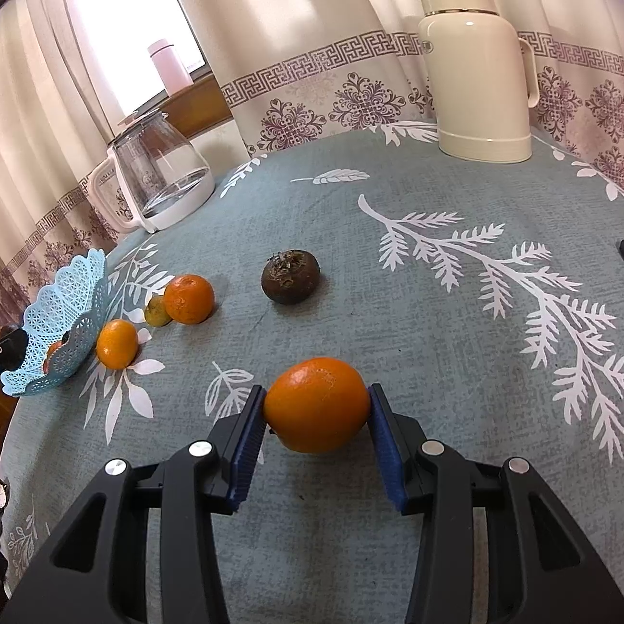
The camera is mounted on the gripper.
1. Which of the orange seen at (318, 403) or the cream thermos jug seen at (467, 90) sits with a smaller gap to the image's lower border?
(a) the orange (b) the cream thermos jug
a
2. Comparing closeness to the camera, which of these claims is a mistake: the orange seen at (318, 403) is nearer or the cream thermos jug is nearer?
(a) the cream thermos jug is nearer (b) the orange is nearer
a
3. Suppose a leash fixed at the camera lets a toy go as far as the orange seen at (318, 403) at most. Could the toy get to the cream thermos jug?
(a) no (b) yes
a
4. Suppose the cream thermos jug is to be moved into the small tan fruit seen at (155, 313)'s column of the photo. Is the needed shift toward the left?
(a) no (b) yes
b
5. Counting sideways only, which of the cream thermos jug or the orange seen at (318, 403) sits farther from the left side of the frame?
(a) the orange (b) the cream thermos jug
b
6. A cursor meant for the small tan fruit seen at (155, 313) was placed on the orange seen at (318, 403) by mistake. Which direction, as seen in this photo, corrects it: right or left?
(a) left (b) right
a
